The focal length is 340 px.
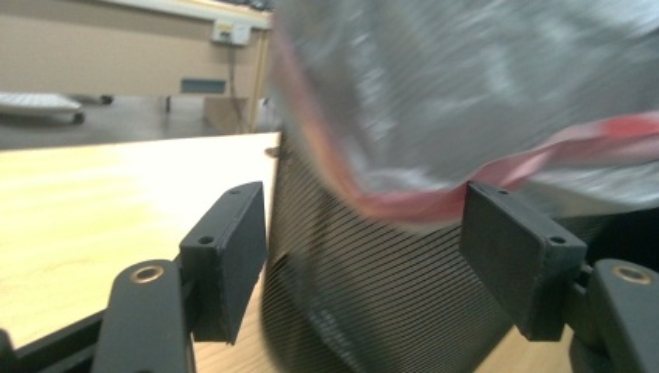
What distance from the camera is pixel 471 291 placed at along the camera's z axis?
179 mm

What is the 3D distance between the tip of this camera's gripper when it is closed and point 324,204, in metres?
0.08

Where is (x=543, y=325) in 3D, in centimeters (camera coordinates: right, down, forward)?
(4.6, 3.0, 7.3)

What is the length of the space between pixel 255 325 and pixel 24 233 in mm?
236

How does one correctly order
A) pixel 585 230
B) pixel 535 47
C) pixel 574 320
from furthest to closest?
pixel 585 230
pixel 535 47
pixel 574 320

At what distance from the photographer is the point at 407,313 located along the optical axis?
19.1 cm

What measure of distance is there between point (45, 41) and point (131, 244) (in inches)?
50.41

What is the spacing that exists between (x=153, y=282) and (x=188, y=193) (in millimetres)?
398

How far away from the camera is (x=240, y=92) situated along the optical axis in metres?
1.70

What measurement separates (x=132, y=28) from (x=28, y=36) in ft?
1.04

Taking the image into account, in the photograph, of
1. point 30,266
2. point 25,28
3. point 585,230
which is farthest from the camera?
point 25,28

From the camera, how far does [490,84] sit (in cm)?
13.6

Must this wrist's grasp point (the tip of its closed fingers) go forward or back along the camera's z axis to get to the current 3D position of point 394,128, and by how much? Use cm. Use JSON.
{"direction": "forward", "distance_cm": 3.3}

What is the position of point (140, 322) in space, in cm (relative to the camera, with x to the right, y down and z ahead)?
(-3.1, 2.2, 5.4)

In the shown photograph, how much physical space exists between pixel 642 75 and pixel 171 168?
488 mm

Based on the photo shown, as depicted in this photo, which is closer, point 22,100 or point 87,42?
point 87,42

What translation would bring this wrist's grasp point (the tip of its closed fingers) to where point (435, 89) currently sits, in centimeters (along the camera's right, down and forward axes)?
(3.4, -4.8, 2.6)

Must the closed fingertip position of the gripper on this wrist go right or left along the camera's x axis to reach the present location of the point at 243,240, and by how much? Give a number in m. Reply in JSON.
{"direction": "left", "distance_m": 0.031}

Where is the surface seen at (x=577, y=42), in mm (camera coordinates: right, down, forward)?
(98, -57, 132)

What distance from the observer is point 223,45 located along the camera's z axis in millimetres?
1530

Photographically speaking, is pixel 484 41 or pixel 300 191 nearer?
pixel 484 41

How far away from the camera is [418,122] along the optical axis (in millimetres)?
143

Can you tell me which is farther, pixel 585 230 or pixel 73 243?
pixel 73 243

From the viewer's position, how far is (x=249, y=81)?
1.70m

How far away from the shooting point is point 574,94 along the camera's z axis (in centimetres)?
13.3

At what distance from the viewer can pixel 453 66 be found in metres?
0.14

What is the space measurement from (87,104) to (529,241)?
2470mm
